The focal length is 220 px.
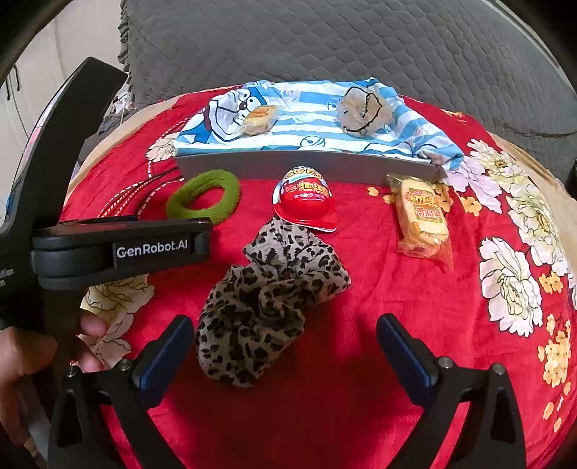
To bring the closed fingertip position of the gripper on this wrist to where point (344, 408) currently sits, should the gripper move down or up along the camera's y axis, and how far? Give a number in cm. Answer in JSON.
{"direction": "down", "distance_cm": 5.8}

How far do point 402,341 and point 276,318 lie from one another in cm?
6.3

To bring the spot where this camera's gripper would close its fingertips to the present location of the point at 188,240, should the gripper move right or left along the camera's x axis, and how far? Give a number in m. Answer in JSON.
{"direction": "left", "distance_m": 0.046}

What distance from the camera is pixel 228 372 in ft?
0.34

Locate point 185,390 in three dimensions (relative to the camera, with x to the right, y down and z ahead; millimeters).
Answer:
(-68, 92, 116)

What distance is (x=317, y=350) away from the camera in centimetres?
13.0

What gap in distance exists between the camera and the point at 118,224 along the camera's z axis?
0.226 ft

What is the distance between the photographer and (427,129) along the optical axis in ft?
0.67

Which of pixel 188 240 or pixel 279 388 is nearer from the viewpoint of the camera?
pixel 188 240

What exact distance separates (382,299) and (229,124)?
0.33m

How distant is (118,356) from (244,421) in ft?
0.35

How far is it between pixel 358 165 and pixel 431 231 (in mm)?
101

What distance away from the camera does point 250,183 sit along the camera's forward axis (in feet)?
0.75

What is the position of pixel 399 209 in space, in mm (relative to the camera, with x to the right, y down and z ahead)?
(101, -38, 179)

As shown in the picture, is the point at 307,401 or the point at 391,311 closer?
the point at 307,401

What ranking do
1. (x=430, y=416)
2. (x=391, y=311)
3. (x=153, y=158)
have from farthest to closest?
(x=153, y=158)
(x=391, y=311)
(x=430, y=416)

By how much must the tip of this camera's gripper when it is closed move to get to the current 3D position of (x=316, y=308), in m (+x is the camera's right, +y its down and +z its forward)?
(0.019, 0.002, 0.017)

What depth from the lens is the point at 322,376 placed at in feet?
0.39

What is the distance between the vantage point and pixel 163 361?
2.90 inches

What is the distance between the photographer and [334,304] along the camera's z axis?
0.484 feet

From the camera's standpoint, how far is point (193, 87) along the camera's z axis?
51.2 centimetres

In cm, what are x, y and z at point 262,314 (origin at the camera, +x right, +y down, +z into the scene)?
(-1.3, 3.3, 11.2)

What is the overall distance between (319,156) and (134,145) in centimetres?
33.7

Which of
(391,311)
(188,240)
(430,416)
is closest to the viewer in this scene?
(430,416)

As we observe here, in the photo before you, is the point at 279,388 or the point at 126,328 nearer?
the point at 279,388

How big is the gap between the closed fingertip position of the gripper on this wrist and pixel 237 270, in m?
0.04

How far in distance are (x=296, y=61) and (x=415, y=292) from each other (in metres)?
0.64
